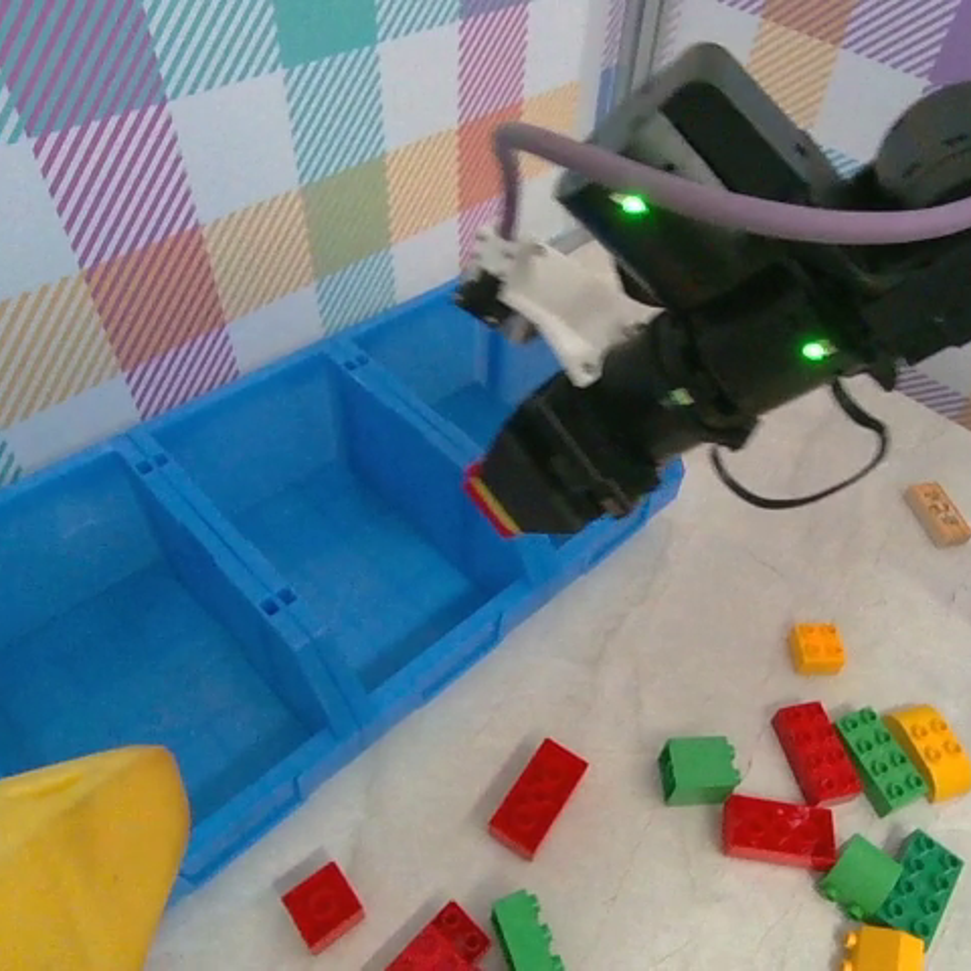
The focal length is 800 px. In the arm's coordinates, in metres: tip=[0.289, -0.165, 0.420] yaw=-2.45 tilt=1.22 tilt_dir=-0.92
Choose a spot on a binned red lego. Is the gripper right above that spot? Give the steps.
Binned red lego: at (551, 777)
Going straight down, the gripper lands: below the image
Offset right in the image ≈ 0.026 m
Offset up in the image ≈ 0.166 m
Image right, in the arm's axes = (cos(yaw), sin(yaw)) = (cos(-2.45), sin(-2.45)) = (-0.770, -0.638)
Image up, in the arm's axes = (-sin(yaw), cos(yaw)) = (0.638, -0.770)
Move = offset right × image right + offset up × image up = 0.026 × (-0.770, -0.638) + 0.166 × (0.638, -0.770) = (0.086, -0.144) m
Goal = tip + move = (0.289, -0.165) + (0.086, -0.144) = (0.375, -0.309) m
Distance to move = √(0.086² + (-0.144)²) = 0.168 m
Lined up (within 0.02 m)? 0.168 ≥ 0.02, so no
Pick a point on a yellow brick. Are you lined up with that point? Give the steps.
Yellow brick: at (870, 941)
Going straight down, the gripper lands: below the image
Offset right in the image ≈ 0.208 m
Offset up in the image ≈ 0.081 m
Image right, in the arm's axes = (cos(yaw), sin(yaw)) = (cos(-2.45), sin(-2.45)) = (-0.770, -0.638)
Image up, in the arm's axes = (-sin(yaw), cos(yaw)) = (0.638, -0.770)
Move = offset right × image right + offset up × image up = 0.208 × (-0.770, -0.638) + 0.081 × (0.638, -0.770) = (-0.108, -0.195) m
Goal = tip + move = (0.289, -0.165) + (-0.108, -0.195) = (0.181, -0.360) m
Distance to move = √((-0.108)² + (-0.195)²) = 0.223 m
Lined up (within 0.02 m)? 0.223 ≥ 0.02, so no
